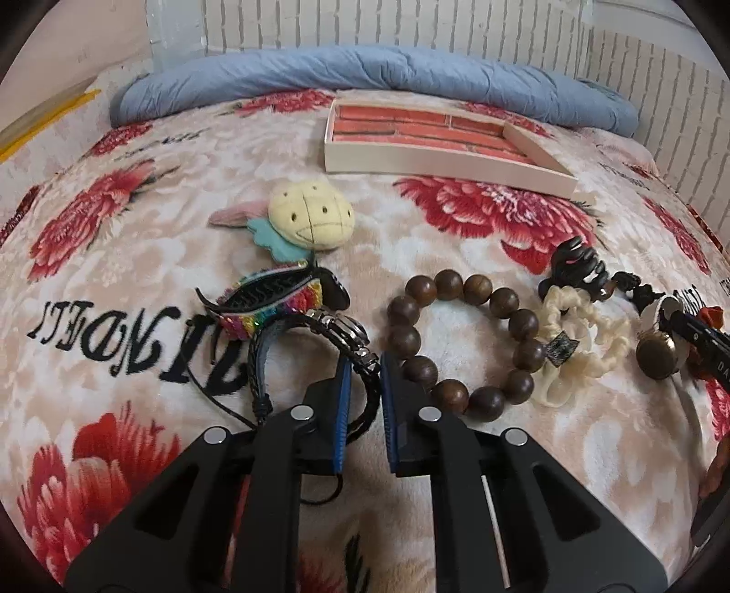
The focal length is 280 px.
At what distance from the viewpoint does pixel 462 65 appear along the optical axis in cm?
63.5

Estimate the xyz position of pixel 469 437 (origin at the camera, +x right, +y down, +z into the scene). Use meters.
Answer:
(0.028, 0.039, 0.064)

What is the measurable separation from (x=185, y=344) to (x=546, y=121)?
1.090m

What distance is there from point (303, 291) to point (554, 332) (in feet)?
0.478

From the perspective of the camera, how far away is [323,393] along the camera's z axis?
0.089 m

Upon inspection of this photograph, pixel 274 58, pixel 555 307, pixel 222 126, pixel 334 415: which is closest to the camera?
pixel 334 415

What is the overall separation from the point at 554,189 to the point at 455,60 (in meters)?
0.704

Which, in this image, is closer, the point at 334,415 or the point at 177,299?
the point at 334,415

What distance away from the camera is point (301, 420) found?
72 mm

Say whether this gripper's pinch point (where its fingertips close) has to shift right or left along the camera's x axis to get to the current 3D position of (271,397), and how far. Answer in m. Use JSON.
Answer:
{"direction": "left", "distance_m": 0.046}

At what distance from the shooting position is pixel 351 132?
0.363m

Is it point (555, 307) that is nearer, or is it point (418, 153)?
point (555, 307)

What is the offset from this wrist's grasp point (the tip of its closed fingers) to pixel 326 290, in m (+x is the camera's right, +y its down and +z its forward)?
(-0.021, -0.035, 0.024)

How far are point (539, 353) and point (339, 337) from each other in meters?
0.106

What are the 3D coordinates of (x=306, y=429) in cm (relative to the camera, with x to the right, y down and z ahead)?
(-1.6, 3.9, 7.1)

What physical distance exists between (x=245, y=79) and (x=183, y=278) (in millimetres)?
738

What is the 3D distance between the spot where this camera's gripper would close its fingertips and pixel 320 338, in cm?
3.3

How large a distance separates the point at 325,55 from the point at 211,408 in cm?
86.3

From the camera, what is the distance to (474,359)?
0.483 ft

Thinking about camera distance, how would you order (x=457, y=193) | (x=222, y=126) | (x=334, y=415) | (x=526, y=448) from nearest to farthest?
(x=526, y=448) → (x=334, y=415) → (x=457, y=193) → (x=222, y=126)

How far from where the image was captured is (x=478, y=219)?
0.240 m

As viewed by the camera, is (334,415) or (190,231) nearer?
(334,415)

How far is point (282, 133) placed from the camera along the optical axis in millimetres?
357

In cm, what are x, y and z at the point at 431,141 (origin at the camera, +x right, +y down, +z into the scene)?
(9.7, -21.7, 36.3)

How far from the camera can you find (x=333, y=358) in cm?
14.4

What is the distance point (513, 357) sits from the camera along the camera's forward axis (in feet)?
0.446

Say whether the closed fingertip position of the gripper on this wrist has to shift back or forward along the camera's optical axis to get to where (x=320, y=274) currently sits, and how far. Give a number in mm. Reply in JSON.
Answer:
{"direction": "forward", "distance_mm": 22}
